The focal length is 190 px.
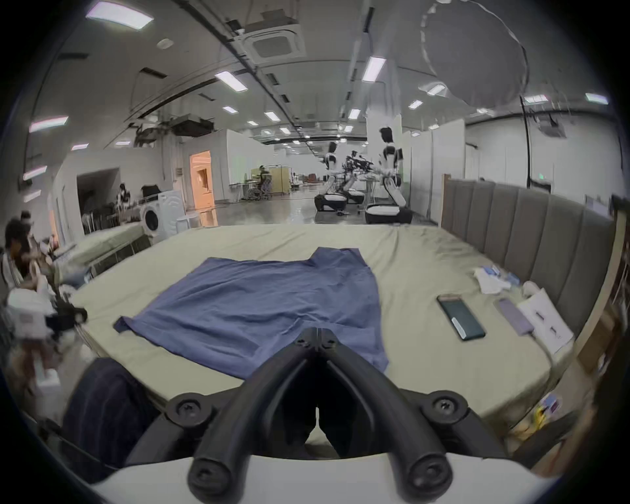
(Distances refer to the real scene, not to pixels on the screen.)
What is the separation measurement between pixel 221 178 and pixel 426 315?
26.742 feet

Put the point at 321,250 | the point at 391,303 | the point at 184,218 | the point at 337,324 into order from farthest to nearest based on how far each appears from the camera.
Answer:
the point at 184,218 → the point at 321,250 → the point at 391,303 → the point at 337,324

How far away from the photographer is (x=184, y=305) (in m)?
0.41

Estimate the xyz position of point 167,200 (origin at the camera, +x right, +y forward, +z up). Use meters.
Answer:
(-2.258, 2.210, 0.785)

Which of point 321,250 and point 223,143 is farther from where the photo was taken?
point 223,143

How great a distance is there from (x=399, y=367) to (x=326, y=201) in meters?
3.96

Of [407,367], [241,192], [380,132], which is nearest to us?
[407,367]

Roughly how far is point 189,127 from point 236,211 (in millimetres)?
3958

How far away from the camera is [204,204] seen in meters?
7.13

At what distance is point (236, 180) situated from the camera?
711.2 centimetres

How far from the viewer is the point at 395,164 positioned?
2.32 m

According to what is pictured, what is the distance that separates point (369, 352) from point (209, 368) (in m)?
0.29

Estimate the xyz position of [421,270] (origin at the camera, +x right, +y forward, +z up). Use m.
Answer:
(0.368, 0.581, -0.062)

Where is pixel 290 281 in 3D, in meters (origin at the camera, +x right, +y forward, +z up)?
(-0.073, 0.552, -0.088)

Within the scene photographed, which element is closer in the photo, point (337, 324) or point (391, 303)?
point (337, 324)

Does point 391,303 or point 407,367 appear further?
point 391,303

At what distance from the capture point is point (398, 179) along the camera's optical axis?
2501 millimetres

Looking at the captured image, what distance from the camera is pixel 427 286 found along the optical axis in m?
0.49

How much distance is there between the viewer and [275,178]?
7.46 metres

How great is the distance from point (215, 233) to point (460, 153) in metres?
3.14

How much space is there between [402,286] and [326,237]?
20.46 inches

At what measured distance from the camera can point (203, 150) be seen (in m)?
6.20

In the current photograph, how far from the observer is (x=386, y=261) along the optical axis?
66.5 centimetres
